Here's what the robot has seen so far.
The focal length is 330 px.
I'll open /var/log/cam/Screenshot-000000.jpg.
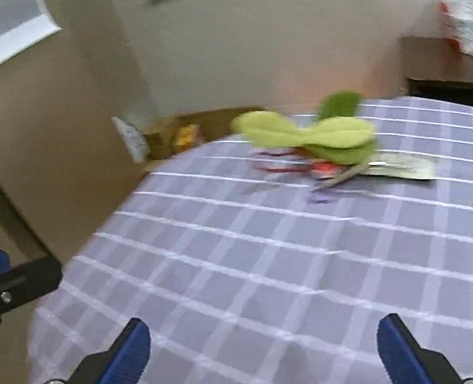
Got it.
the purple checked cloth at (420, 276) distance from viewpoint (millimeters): 178
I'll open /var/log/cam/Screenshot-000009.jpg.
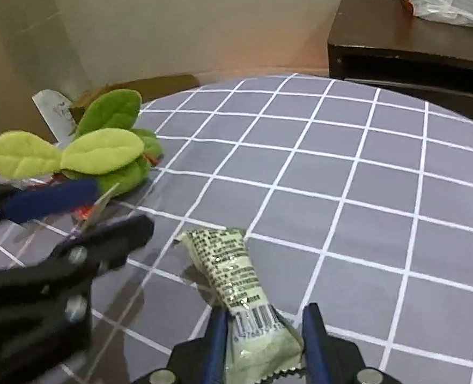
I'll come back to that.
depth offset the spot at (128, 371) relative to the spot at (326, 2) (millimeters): -644
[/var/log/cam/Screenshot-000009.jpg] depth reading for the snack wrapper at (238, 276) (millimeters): 125
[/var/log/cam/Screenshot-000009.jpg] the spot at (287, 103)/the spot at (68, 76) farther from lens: spot at (68, 76)
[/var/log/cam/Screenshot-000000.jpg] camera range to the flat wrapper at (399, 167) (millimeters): 247
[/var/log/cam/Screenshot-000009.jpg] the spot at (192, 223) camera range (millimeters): 176
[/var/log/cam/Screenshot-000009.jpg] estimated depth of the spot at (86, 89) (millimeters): 1275
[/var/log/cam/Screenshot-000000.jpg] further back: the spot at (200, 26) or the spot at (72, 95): spot at (200, 26)
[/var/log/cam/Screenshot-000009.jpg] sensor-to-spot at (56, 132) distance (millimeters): 1048
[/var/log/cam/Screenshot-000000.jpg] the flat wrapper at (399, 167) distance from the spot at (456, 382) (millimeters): 213
